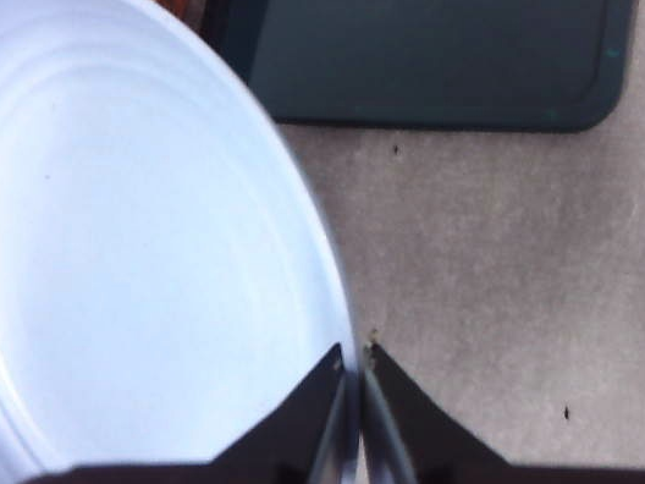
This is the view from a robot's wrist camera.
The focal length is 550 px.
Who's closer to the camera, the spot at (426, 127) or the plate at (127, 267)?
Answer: The plate at (127, 267).
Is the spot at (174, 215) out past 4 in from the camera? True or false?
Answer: True.
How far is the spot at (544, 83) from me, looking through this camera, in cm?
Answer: 28.4 cm.
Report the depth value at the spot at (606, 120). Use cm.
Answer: 27.2 cm.
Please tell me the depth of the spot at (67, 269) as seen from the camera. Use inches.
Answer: 7.3 in.
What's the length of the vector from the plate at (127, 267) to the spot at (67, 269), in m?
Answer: 0.024 m.
